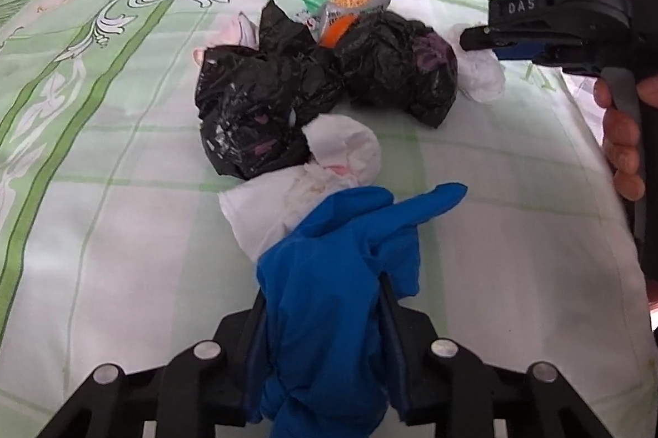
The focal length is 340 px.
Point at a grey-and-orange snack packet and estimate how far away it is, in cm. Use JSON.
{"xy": [351, 1], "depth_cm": 24.6}
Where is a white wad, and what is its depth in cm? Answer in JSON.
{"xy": [480, 79], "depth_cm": 21.4}
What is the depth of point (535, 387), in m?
0.057
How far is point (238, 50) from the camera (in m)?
0.167
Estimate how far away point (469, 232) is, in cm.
17.5
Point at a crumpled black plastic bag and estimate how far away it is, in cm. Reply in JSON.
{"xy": [250, 112], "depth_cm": 15.1}
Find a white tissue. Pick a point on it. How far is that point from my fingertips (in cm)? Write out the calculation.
Where the fingertips would meet: at (322, 290), depth ≈ 13.1 cm
White tissue: at (323, 168), depth ≈ 15.0 cm
Forward = object depth - fingertip depth = 15.0 - 13.1 = 1.9 cm
Right of the fingertips ≈ 0.0 cm
Down from the fingertips ≈ -4.9 cm
Total distance = √(forward² + right² + down²) = √(1.9² + 0.0² + (-4.9)²) = 5.3 cm
